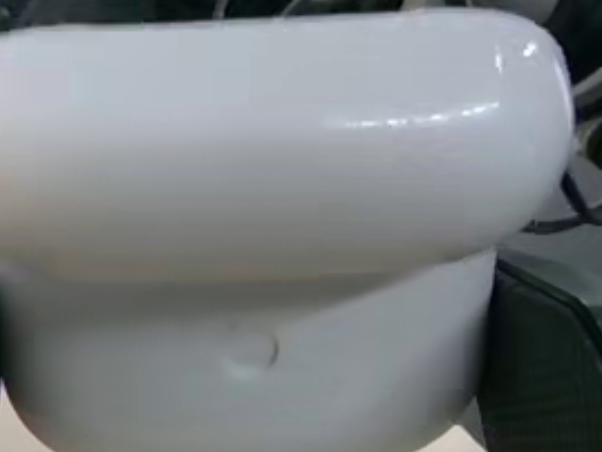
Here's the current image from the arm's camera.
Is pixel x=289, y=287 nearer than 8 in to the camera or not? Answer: Yep.
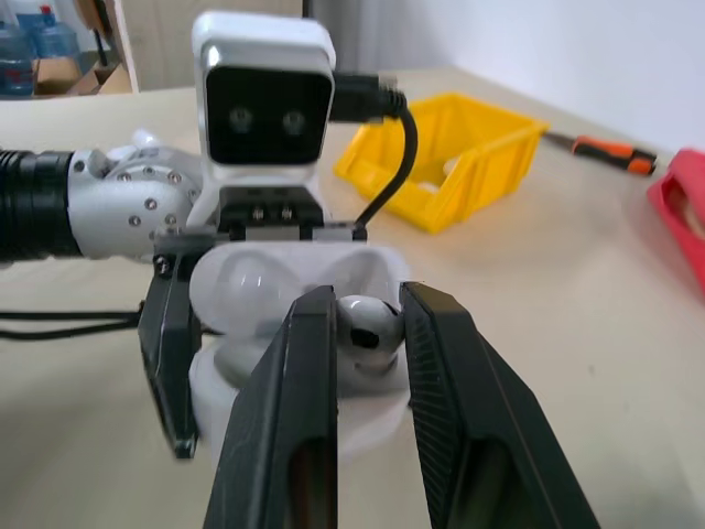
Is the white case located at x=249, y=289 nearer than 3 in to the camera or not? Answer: Nope.
